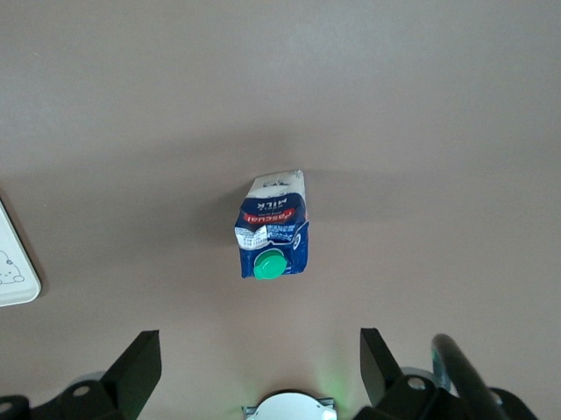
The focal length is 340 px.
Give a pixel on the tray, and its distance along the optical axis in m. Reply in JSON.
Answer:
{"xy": [13, 262], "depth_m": 0.569}

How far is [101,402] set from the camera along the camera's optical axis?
100 millimetres

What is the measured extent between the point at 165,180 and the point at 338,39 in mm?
324

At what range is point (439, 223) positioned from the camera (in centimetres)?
54.9

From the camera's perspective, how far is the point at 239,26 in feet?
1.47

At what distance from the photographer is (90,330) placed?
0.63 m

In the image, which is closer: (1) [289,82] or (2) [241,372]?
(1) [289,82]

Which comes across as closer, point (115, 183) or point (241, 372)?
point (115, 183)

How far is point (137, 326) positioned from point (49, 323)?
0.535 ft

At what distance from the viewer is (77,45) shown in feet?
1.50

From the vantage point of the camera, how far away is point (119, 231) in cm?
55.6

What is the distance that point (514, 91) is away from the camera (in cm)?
47.5

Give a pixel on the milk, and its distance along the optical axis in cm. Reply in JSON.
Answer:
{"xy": [273, 228], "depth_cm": 34.0}

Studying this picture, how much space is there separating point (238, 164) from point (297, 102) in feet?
0.41

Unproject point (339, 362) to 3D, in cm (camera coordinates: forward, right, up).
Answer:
(65.5, 11.1, -29.4)

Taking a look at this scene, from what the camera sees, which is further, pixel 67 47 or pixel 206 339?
pixel 206 339

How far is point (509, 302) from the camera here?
60.4cm

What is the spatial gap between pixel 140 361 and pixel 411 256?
0.52 metres

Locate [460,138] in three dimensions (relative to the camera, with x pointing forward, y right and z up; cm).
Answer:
(49.9, 26.4, 10.8)
